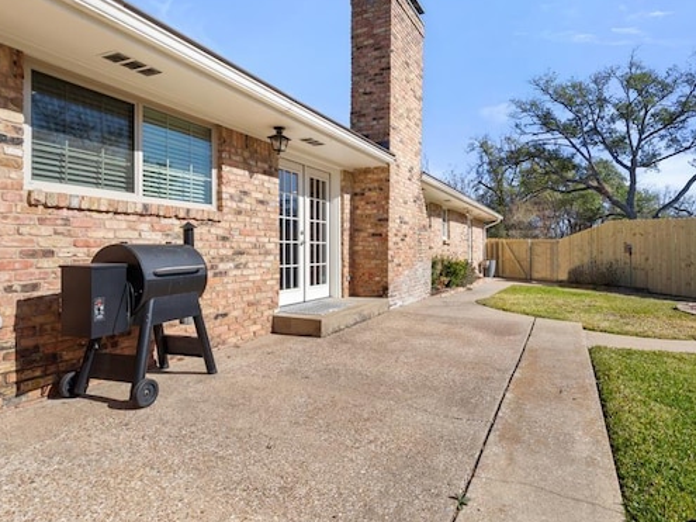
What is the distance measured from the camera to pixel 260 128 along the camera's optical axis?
19.4 ft

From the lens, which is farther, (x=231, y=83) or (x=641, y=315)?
(x=641, y=315)

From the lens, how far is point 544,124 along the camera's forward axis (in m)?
25.8

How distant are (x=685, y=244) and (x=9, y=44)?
577 inches

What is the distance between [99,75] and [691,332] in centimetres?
859

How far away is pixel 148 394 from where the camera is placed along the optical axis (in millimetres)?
3600

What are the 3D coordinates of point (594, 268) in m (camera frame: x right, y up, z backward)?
(8.95, -0.24, -15.51)

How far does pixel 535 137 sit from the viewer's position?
26.3 meters

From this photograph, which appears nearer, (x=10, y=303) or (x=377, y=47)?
(x=10, y=303)

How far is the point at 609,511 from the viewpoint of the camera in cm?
212

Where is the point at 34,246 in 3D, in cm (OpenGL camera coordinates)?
(-253, 12, -370)

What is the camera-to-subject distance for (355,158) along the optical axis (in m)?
7.82

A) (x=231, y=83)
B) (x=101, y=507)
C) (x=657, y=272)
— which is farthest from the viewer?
(x=657, y=272)

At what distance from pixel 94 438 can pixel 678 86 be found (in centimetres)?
2961

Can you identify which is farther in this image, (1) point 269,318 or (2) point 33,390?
(1) point 269,318

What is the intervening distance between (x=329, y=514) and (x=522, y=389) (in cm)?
249

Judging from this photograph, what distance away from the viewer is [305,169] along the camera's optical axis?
7.69 meters

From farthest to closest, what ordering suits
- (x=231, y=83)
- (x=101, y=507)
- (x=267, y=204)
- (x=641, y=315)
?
1. (x=641, y=315)
2. (x=267, y=204)
3. (x=231, y=83)
4. (x=101, y=507)

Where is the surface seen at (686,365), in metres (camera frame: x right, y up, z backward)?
(3.82, -1.17, -4.79)

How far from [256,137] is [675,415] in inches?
221

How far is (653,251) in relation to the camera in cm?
1268

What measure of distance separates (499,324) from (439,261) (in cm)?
551

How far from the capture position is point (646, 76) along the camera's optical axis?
22.8m
